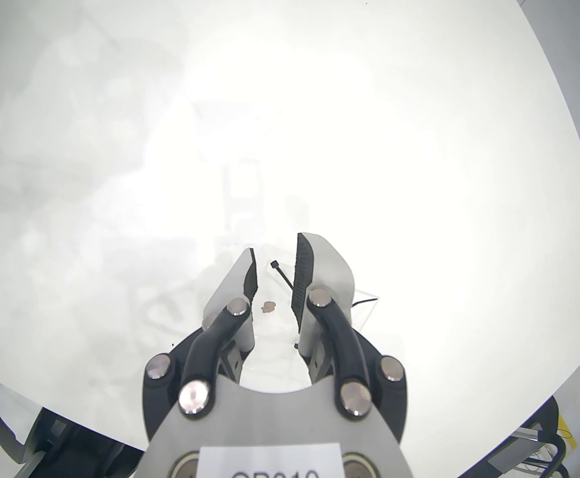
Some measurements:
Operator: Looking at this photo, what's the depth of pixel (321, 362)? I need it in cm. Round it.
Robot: 8
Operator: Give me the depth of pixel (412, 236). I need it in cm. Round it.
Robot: 21
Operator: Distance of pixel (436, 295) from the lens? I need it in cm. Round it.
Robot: 23
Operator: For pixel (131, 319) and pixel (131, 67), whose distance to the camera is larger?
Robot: pixel (131, 319)
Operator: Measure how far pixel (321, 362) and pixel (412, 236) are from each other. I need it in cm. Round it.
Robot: 18
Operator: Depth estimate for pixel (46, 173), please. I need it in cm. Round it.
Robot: 15
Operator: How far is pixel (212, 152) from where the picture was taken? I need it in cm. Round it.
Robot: 16
